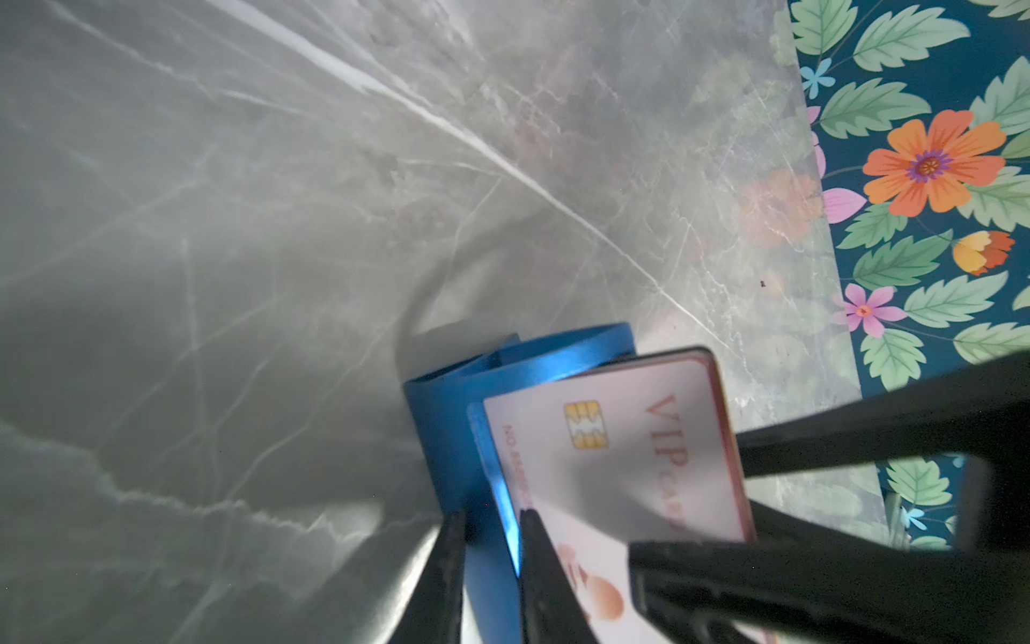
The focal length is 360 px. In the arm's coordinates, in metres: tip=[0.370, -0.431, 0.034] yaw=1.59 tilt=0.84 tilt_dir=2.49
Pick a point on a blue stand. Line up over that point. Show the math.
Blue stand: at (446, 424)
Spot straight below the gripper: (492, 532)
Error right in the picture ≈ -0.011 m
Error up in the picture ≈ 0.026 m
Picture right, in the arm's axes = (cos(yaw), sin(yaw)) = (cos(1.59), sin(1.59)) = (-0.019, 1.000)
Picture up, in the arm's axes = (-sin(yaw), cos(yaw)) = (-1.000, -0.019)
Move = error right * picture right + error up * picture up = -0.011 * (-0.019, 1.000) + 0.026 * (-1.000, -0.019) = (-0.026, -0.011) m
New position = tip + move = (0.370, -0.431) + (-0.026, -0.011) = (0.344, -0.442) m
Length of the move = sqrt((-0.026)^2 + (-0.011)^2) = 0.028 m
Lined up before the move (within 0.02 m)? 0.028 >= 0.02, so no
